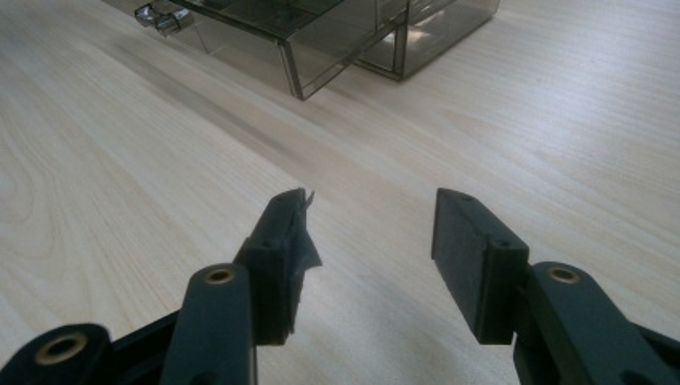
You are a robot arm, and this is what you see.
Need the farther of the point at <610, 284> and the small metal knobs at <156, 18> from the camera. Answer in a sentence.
From the camera's viewpoint, the farther of the point at <610, 284> and the small metal knobs at <156, 18> is the small metal knobs at <156, 18>.

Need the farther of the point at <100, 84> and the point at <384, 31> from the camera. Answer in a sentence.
From the camera's viewpoint, the farther of the point at <100, 84> and the point at <384, 31> is the point at <100, 84>.

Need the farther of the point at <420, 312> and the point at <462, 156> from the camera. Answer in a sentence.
From the camera's viewpoint, the farther of the point at <420, 312> and the point at <462, 156> is the point at <462, 156>.

